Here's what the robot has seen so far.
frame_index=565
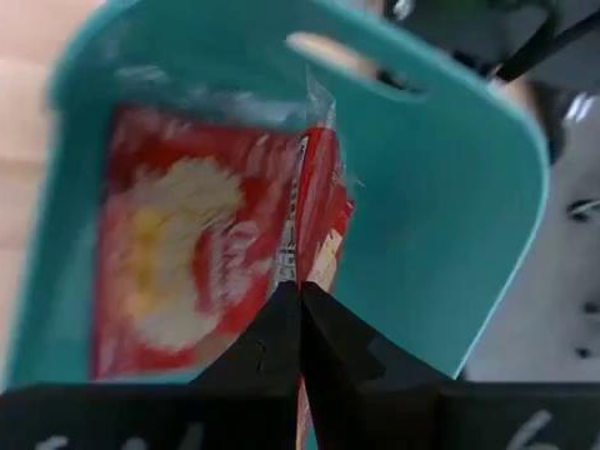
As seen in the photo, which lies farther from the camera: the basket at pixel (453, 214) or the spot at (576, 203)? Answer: the spot at (576, 203)
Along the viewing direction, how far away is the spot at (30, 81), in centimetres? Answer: roughly 17.0cm
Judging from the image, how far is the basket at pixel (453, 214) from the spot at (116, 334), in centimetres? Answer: roughly 18.9cm
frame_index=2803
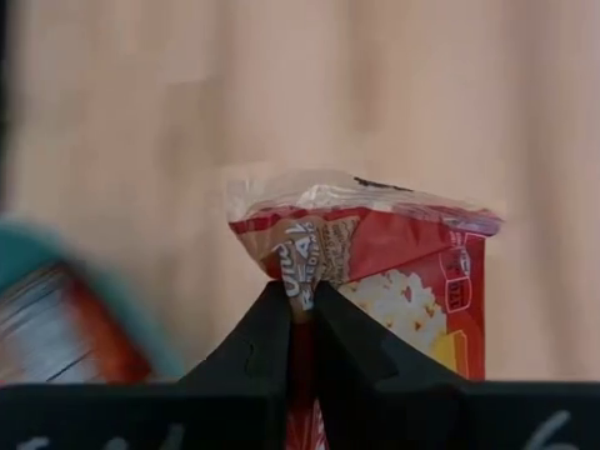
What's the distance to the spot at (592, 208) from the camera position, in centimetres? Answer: roughly 34.0cm
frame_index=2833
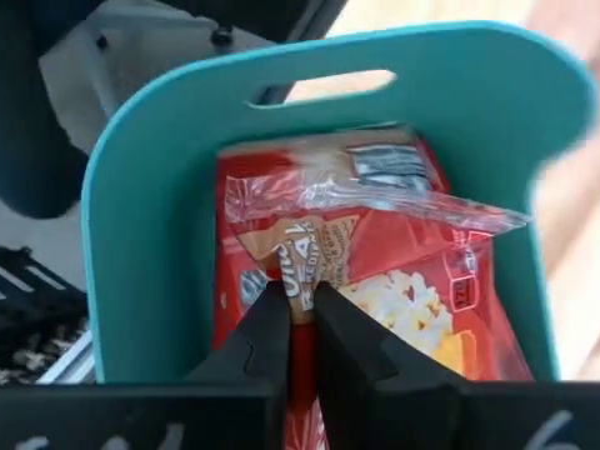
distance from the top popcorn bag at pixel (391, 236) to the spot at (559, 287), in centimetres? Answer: roughly 18.8cm
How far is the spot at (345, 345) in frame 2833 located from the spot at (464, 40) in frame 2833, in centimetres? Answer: roughly 11.6cm
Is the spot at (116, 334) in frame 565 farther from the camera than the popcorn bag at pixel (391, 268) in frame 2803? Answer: yep
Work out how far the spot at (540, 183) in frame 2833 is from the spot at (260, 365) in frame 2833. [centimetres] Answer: roughly 26.2cm
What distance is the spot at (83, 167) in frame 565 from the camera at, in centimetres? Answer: roughly 18.7cm
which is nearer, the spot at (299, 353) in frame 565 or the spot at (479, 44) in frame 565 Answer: the spot at (299, 353) in frame 565
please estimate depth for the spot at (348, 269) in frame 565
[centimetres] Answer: roughly 26.4cm
